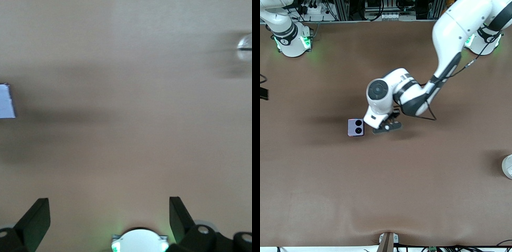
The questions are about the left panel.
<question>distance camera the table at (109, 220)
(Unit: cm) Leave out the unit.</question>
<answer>65.8</answer>
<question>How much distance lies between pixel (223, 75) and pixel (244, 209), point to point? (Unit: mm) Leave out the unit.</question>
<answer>439</answer>
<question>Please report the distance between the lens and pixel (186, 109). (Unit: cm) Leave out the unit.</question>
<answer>51.2</answer>
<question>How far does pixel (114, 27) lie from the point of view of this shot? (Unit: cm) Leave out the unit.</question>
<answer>44.0</answer>
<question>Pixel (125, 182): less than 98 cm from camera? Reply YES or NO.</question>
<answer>YES</answer>
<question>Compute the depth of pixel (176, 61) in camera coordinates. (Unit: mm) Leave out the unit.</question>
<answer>468</answer>
